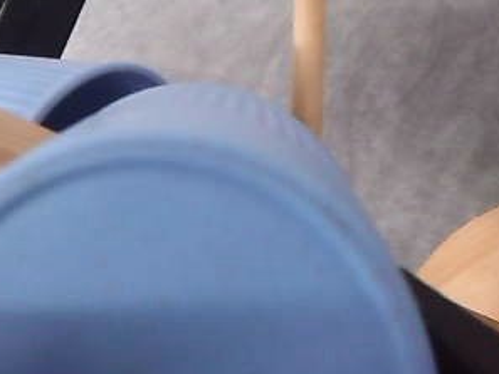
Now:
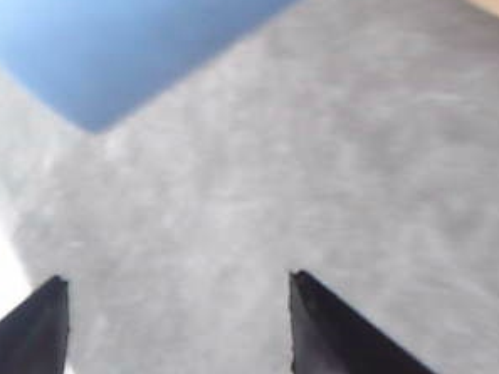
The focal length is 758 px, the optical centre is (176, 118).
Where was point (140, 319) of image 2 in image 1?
out of view
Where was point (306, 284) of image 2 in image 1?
on the gripper
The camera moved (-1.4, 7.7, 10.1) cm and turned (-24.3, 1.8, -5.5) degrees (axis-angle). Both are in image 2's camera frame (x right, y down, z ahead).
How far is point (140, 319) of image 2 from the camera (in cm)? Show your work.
Match in image 1: out of view, so can't triangulate
Estimated depth ≈ 34.8 cm
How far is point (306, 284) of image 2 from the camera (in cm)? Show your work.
Match in image 1: it moves with the camera, so can't triangulate
Estimated depth ≈ 12.0 cm
